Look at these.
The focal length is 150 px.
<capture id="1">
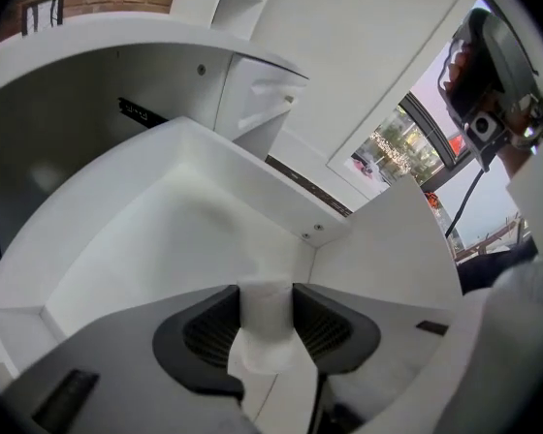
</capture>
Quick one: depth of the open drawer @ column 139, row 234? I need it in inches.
5.3 inches
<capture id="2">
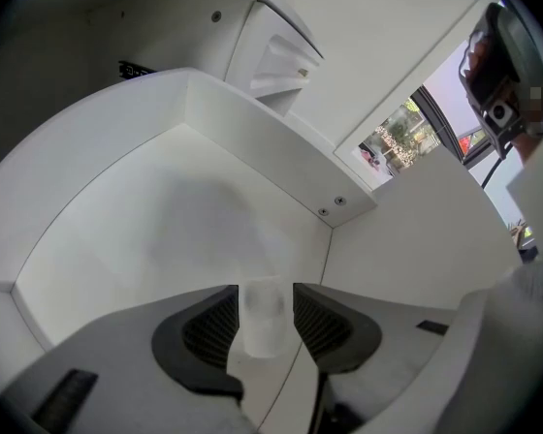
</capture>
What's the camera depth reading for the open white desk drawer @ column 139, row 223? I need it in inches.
4.0 inches
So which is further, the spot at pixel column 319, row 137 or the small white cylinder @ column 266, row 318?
the spot at pixel column 319, row 137
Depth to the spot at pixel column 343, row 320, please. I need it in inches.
1.9 inches
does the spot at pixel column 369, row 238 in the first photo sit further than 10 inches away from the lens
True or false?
false
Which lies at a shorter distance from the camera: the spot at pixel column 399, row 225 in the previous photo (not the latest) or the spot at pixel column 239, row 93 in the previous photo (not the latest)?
the spot at pixel column 399, row 225 in the previous photo (not the latest)
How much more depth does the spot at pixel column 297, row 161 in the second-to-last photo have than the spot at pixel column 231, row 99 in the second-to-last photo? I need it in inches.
30.1 inches
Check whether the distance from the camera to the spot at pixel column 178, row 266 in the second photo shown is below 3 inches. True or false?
false
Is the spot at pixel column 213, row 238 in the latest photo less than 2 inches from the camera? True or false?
false
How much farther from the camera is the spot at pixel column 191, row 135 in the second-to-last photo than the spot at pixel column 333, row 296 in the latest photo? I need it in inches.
3.7 inches
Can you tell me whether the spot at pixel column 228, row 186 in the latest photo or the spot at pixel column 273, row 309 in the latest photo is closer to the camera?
the spot at pixel column 273, row 309 in the latest photo
